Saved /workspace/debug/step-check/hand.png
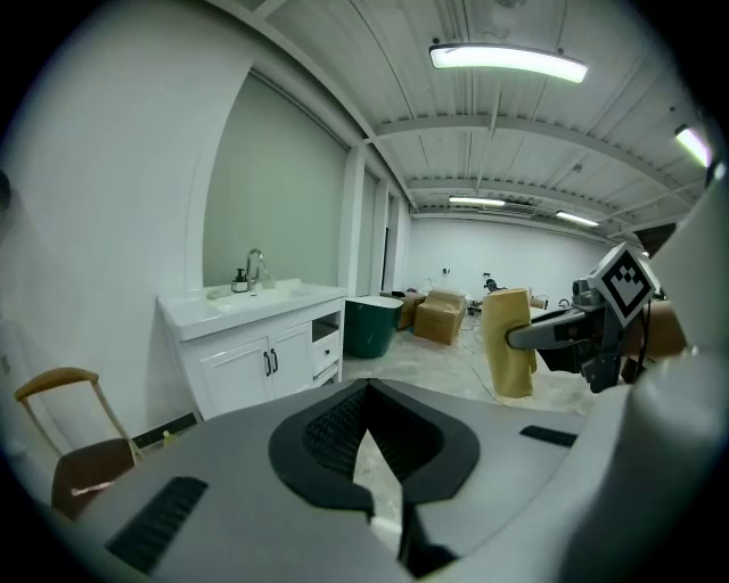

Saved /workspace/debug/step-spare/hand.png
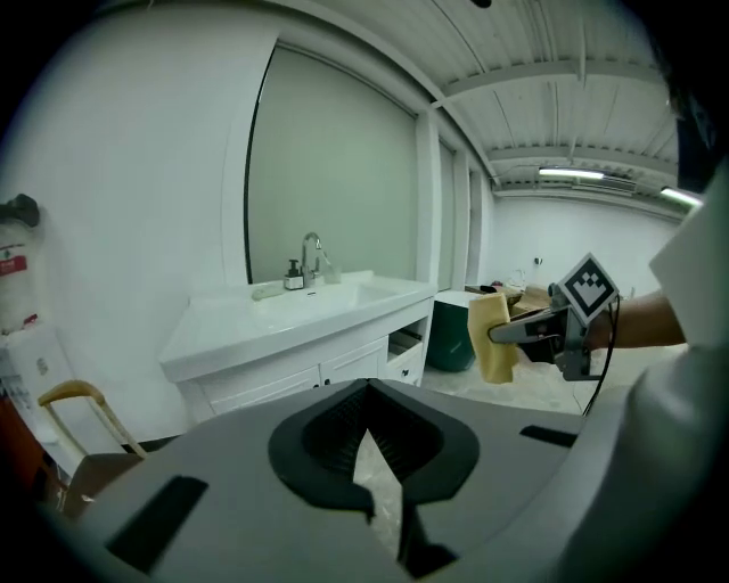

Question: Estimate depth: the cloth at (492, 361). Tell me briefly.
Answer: Approximately 0.24 metres.

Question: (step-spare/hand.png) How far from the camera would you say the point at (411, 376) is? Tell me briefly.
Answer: I'd say 0.88 metres.

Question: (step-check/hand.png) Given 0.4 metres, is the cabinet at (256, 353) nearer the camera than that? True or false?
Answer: false

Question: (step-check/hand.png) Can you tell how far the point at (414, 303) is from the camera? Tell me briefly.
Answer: I'd say 2.69 metres.

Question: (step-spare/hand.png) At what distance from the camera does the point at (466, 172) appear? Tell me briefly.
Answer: Somewhere near 2.12 metres.

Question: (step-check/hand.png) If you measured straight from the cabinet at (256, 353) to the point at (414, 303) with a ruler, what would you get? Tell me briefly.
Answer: About 2.41 metres apart.

